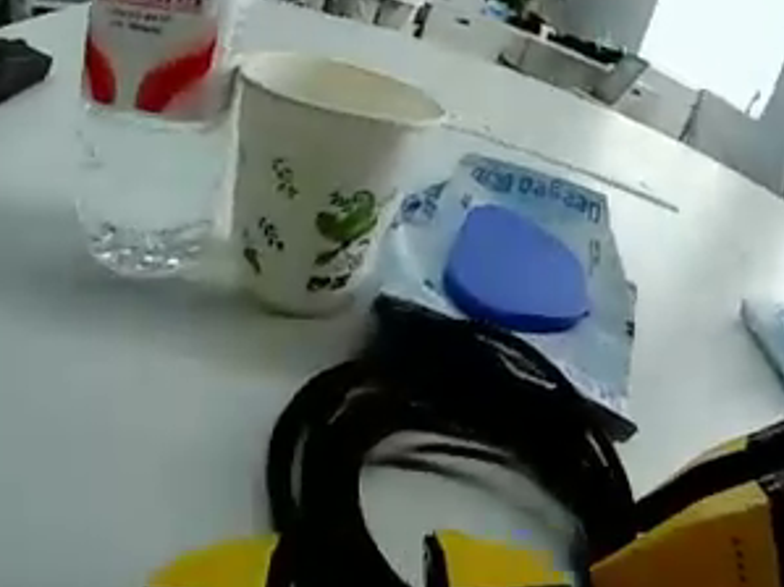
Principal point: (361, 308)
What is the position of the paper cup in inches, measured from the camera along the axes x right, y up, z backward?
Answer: (-0.3, 1.9, -6.0)
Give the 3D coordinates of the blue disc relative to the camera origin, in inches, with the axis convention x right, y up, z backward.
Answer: (2.9, 0.3, -9.9)
